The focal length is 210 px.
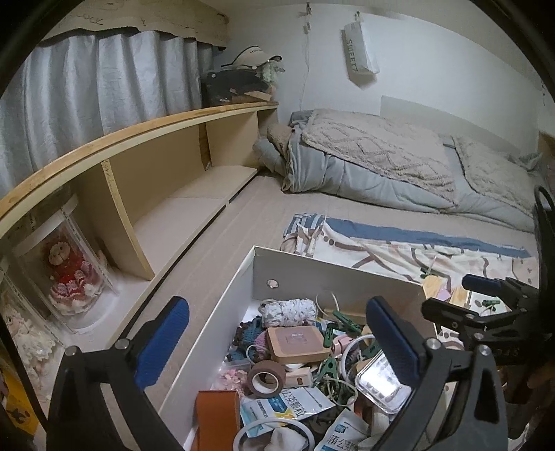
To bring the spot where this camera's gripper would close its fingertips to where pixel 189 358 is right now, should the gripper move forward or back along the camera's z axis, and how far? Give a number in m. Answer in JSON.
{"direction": "forward", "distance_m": 0.029}

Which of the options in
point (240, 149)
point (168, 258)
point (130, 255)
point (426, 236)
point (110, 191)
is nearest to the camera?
point (110, 191)

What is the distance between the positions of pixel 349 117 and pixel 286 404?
3.360 ft

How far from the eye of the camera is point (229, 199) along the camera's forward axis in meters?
0.678

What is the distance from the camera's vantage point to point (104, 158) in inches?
8.93

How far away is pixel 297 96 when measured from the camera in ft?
3.218

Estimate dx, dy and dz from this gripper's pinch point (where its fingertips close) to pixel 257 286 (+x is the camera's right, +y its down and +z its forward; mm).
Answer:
(-29, 45, 208)

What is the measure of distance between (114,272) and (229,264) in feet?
0.888

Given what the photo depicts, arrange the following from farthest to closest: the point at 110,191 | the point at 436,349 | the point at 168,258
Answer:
the point at 168,258
the point at 110,191
the point at 436,349

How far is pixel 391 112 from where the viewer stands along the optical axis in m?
0.875

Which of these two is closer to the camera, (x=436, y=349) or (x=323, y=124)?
(x=436, y=349)

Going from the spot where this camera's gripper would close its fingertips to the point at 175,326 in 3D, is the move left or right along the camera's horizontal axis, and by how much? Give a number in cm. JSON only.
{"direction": "left", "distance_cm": 5.0}

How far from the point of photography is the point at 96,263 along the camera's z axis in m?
0.282

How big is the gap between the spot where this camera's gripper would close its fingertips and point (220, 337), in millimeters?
144

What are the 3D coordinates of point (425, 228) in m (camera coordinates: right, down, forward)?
(0.501, -0.030, 0.584)

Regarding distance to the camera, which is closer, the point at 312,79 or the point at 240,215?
the point at 240,215

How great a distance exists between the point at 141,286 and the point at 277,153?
2.192ft

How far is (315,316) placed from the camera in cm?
30.0

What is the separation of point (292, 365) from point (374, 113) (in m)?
1.190

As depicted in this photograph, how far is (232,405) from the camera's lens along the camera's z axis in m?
0.165

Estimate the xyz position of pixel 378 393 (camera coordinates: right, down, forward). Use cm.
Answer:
(11.8, 17.8, 17.2)

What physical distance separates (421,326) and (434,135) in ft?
3.337

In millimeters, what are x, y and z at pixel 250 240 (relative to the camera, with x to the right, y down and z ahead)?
(-63, 6, 530)

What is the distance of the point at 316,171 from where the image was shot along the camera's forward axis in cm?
70.7

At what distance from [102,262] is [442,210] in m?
1.090

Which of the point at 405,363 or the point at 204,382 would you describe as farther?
the point at 204,382

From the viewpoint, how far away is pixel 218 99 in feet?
2.843
